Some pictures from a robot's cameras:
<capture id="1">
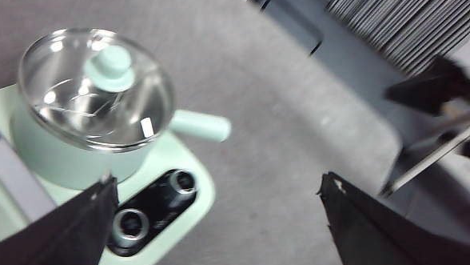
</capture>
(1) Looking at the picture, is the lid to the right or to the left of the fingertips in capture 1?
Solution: left
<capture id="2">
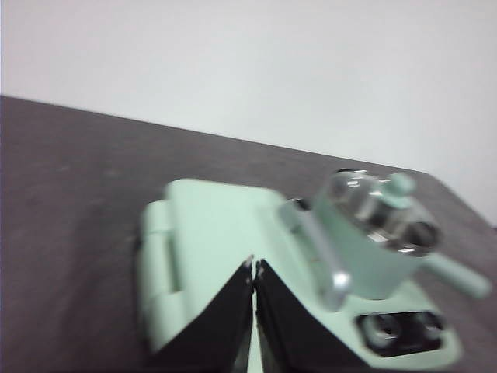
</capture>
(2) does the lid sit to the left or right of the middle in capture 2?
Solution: right
